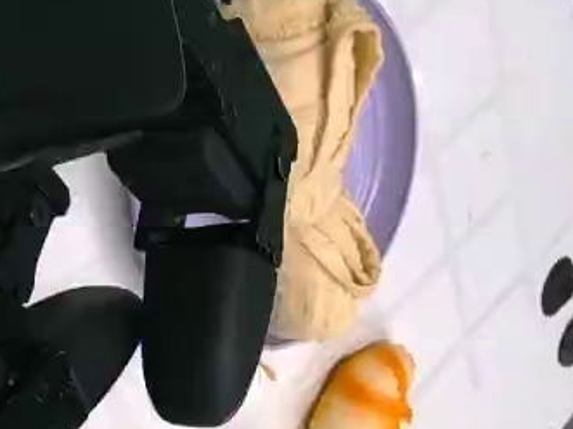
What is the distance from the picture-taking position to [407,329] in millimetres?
507

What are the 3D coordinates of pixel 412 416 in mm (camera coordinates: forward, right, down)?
(537, 98, 159)

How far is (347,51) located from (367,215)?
0.461 feet

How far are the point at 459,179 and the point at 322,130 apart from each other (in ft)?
0.753

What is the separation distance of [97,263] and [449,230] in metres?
0.291

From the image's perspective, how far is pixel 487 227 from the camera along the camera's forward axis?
55.4 centimetres

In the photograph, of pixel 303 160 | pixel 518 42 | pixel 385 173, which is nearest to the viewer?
pixel 303 160

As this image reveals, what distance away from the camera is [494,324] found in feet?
1.947

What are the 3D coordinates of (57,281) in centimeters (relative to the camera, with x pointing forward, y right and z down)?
(30.0, -10.4, 3.0)

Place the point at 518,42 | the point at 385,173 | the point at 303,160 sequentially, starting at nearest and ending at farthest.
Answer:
the point at 303,160 → the point at 385,173 → the point at 518,42

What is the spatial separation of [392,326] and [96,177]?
26.5 cm

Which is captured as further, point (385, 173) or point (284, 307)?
point (385, 173)

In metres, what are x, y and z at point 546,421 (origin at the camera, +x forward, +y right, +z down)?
(0.713, 0.263, 0.213)

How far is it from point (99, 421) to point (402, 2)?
0.300 m

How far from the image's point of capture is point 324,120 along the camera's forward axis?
310mm

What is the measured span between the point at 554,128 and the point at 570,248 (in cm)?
12.9

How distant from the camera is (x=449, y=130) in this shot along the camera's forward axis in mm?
493

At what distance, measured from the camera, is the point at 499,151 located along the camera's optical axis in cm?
54.3

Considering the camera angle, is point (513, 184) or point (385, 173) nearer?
point (385, 173)

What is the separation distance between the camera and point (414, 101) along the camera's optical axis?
41.2 centimetres

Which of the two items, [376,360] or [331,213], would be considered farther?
[376,360]

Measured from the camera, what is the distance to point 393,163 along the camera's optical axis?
424mm

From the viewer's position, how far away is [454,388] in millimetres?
572
